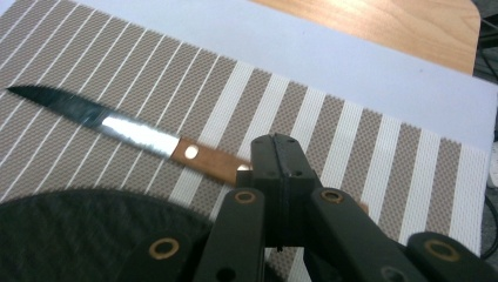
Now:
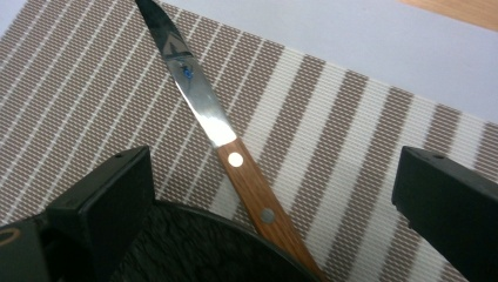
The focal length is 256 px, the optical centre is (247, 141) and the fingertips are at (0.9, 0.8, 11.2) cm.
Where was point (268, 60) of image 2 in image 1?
[223, 72]
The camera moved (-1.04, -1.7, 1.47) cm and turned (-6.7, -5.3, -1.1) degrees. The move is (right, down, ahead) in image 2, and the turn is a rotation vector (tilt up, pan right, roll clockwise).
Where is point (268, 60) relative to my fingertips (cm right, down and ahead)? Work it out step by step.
In image 1: (223, 72)
Lens distortion: small
Corrected for the turn = (223, 72) rotated by (6.7, 5.3, 1.1) degrees = (248, 39)
Parallax in y = 39 - 60 = -21 px
Pixels from centre = 39 - 141 = -102 px
Depth = (focal length × move down - pixels from centre × move ahead) / parallax = (256 × (-1.7) - (-102) × 1.47) / (-21) = (-435.2 - (-149.94)) / (-21) = -285.26 / (-21) = 13.6 cm
Right of the camera = (x - centre x) × depth / focal length = (268 - 247) × 13.6 / 256 = 1.1 cm
Down from the camera = (y - centre y) × depth / focal length = (60 - 141) × 13.6 / 256 = -4.3 cm
Offset = (right, down, depth) - fingertips = (1.1, -4.3, 13.6) - (0.9, 0.8, 11.2) = (0.2, -5.1, 2.4) cm
Between the fingers? no
